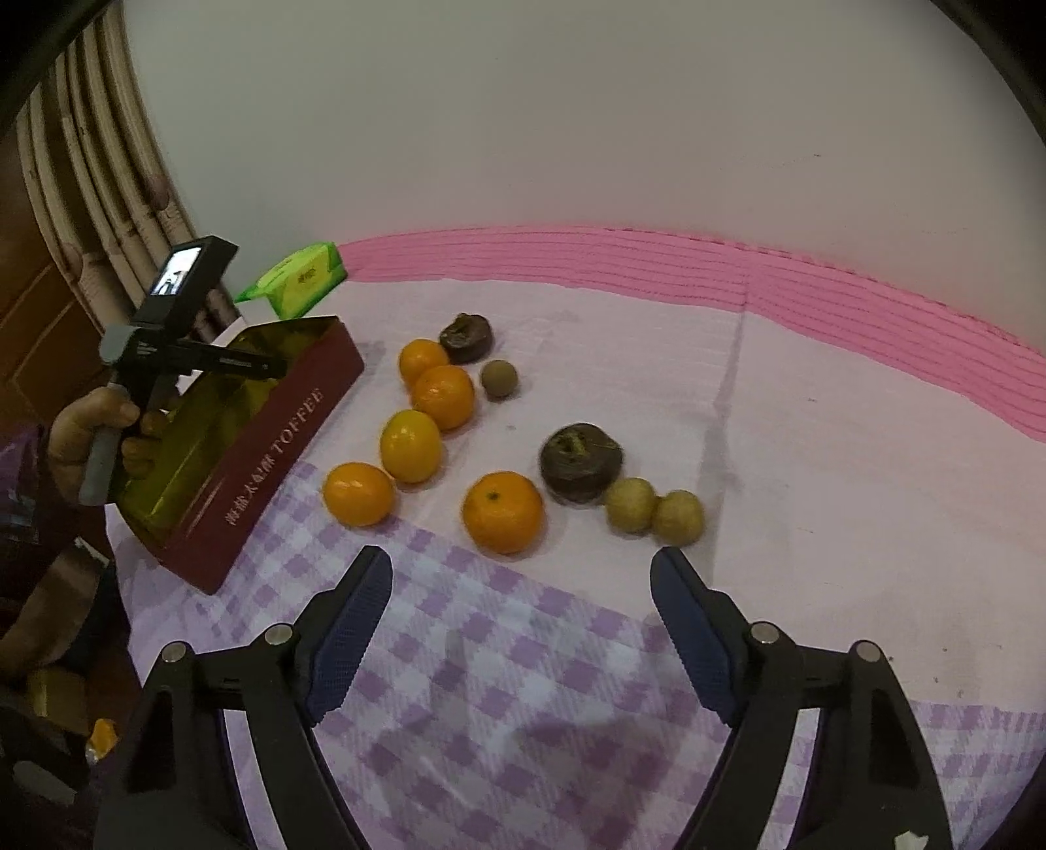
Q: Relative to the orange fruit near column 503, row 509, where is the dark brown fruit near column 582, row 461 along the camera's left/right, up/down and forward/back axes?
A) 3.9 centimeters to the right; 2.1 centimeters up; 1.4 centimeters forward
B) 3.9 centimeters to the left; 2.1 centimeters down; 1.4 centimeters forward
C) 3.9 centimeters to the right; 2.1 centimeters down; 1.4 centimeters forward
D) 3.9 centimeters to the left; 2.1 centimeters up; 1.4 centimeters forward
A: A) 3.9 centimeters to the right; 2.1 centimeters up; 1.4 centimeters forward
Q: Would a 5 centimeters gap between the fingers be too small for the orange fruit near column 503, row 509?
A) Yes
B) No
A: B) No
